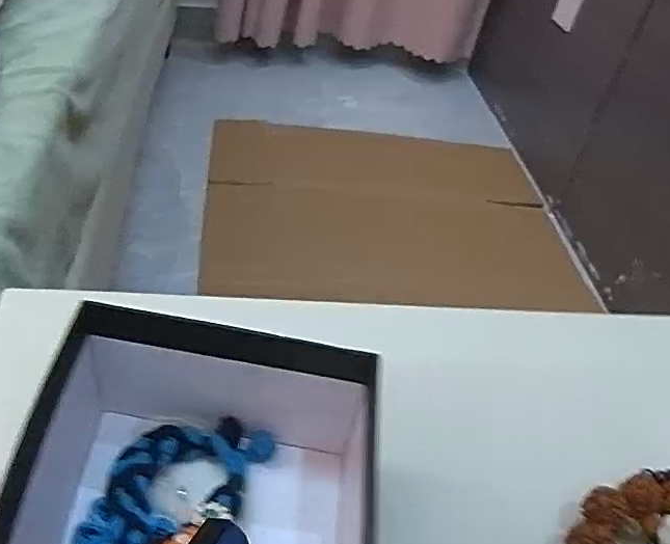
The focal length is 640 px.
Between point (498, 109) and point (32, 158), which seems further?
point (498, 109)

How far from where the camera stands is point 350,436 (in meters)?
0.228

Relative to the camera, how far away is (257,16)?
150.3 cm

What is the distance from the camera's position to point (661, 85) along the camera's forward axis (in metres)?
0.936

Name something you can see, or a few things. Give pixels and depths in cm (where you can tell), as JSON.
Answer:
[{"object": "white table", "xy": [480, 418], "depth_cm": 26.9}, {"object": "blue braided bracelet", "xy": [137, 506]}, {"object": "black box", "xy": [350, 533]}]

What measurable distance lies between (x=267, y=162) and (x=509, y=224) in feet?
1.592

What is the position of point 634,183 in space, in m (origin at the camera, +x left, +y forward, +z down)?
(-0.504, 1.005, -0.163)

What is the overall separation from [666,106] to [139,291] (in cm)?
87.6

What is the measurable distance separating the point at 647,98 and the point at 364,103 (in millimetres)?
701

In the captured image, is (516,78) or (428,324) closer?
(428,324)

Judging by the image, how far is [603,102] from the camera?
110.2cm

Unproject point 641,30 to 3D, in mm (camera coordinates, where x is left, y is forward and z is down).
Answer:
(-519, 989, -449)

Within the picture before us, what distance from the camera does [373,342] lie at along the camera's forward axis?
29.5 centimetres

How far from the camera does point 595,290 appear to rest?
3.574 ft

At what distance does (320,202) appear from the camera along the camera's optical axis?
1.157 m

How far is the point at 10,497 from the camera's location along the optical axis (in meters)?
0.153

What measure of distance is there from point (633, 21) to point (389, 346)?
1015 millimetres

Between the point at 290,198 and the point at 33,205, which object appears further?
the point at 290,198
